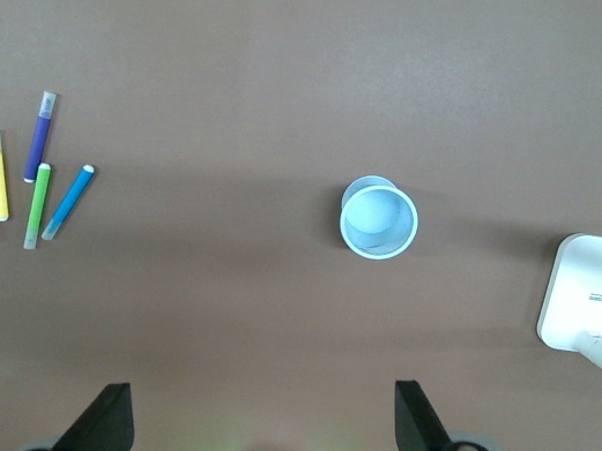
How far is point (520, 421) to point (250, 80) in mm?
Answer:
639 mm
How far is point (388, 54) to point (469, 134) in mm?
Answer:
148 mm
How far is point (362, 188) to point (577, 126) in mm?
Answer:
291 mm
What's the depth to point (224, 1) in mm?
Answer:
569 mm
Tell me the distance from the viewpoint to point (388, 54). Measure in mm.
Answer:
572 mm
